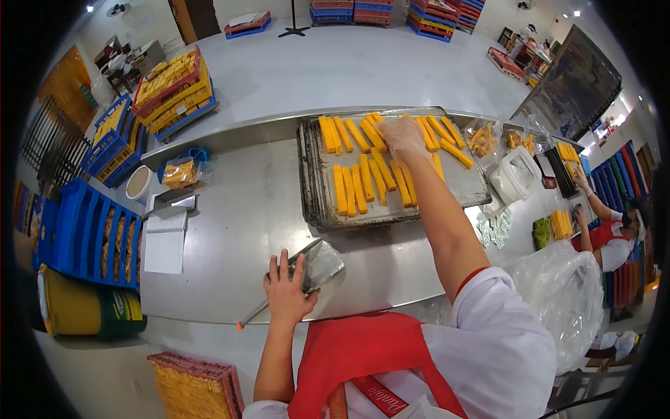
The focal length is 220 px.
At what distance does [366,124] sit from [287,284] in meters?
0.457

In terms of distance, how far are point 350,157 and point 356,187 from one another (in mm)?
102

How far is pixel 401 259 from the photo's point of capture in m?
0.593

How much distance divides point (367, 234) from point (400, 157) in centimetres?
24.9

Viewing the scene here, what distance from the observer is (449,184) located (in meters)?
0.520

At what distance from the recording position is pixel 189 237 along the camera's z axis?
1.866 ft

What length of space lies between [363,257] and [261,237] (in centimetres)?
29.7

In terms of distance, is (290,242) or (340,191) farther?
(290,242)

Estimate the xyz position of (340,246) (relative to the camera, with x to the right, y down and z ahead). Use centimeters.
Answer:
(0.2, 8.6, 59.3)

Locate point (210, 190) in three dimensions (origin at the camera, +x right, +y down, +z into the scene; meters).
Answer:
(-0.436, -0.083, 0.620)

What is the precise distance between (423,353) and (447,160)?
1.666 feet

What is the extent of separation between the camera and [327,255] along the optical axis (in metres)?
0.562

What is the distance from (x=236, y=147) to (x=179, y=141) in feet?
4.438

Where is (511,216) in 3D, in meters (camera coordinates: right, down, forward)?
(0.673, 0.003, 0.642)

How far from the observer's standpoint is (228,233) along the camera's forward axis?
581mm

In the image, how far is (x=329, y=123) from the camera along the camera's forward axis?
553 millimetres

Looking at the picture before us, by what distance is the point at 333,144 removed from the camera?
0.530m

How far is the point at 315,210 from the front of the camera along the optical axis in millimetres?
502

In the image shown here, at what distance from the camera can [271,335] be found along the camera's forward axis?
0.374 metres
